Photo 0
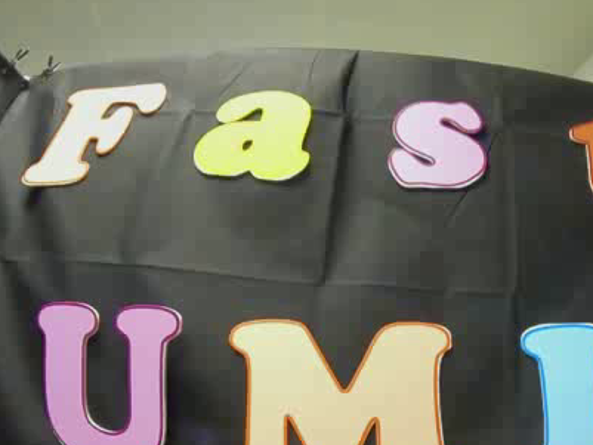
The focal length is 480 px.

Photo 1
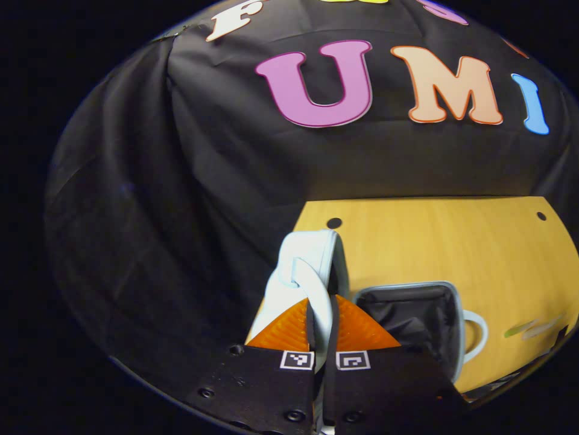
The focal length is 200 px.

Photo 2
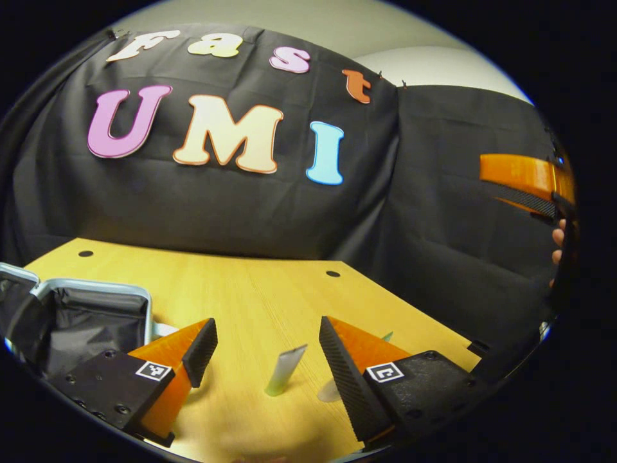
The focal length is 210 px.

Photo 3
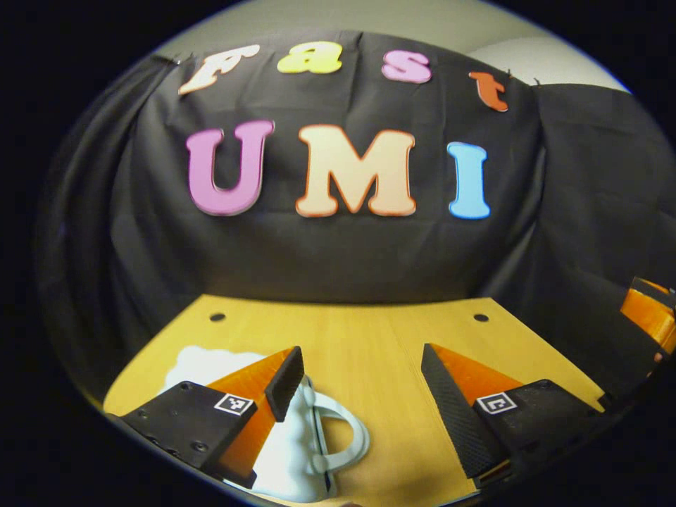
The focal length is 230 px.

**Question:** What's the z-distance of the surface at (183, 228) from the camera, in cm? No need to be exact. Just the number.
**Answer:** 63

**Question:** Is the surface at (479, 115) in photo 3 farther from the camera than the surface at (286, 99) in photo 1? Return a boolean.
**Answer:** true

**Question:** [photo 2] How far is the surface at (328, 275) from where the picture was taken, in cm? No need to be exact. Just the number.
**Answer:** 66

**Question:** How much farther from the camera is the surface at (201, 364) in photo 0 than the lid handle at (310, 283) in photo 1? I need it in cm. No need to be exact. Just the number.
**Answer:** 31

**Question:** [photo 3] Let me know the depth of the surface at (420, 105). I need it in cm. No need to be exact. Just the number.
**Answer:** 54

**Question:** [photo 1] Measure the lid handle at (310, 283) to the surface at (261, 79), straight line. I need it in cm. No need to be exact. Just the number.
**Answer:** 34

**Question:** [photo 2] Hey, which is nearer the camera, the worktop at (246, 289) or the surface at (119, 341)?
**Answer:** surface at (119, 341)

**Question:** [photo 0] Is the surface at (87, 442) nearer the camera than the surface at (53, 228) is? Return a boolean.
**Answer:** true

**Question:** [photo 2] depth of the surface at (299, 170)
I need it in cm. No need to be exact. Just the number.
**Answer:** 72

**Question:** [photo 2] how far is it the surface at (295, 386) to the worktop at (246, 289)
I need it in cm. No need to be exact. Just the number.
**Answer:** 29

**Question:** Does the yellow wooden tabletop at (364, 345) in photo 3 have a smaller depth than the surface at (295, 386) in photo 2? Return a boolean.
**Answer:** false

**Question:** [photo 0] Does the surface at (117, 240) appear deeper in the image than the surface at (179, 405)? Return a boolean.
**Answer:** true

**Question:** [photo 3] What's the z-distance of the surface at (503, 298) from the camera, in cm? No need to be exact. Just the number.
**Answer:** 70

